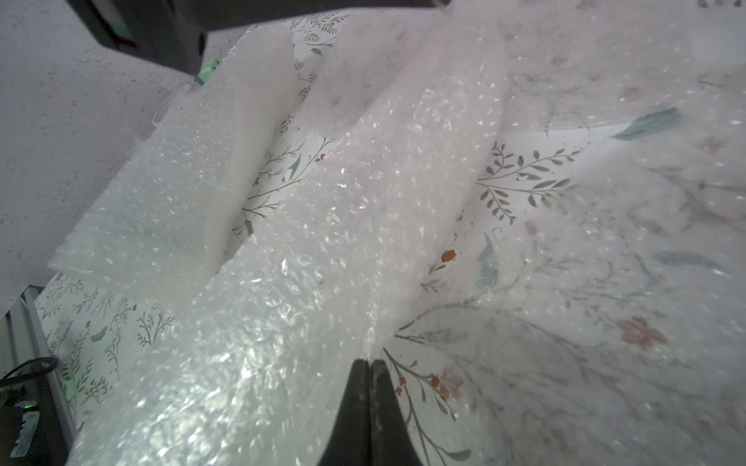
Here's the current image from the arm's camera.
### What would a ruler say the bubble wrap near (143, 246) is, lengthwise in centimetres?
I'd guess 27.3cm.

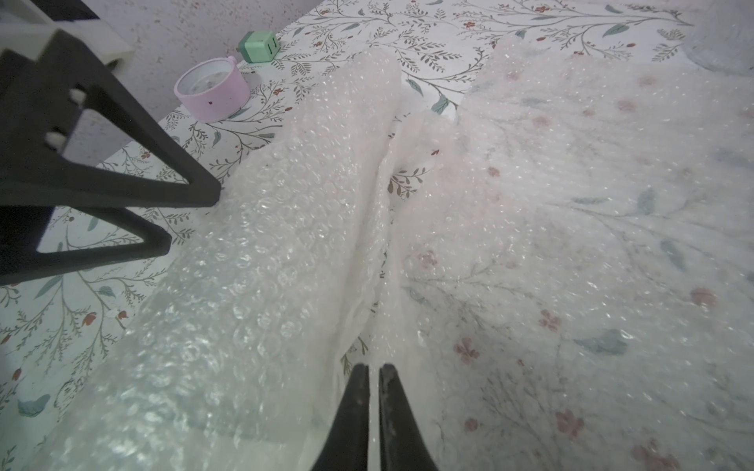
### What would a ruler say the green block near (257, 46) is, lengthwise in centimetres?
I'd guess 6.1cm.

